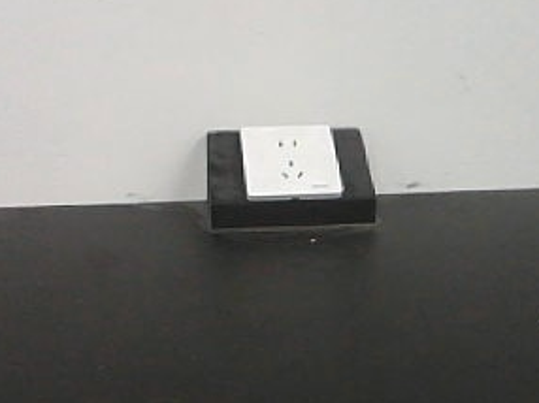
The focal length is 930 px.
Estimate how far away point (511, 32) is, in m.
0.870
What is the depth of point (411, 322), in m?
0.624
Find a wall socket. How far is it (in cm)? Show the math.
Pixel: (291, 162)
Opposite edges: (244, 164), (338, 161)
Size in the image = √((338 − 244)² + (164 − 161)²) = 94 px
True size ≈ 8.5 cm
Distance from the camera = focal length × true size ÷ size in the image = 930 × 8.5 ÷ 94 = 84.1 cm
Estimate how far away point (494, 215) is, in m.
0.841
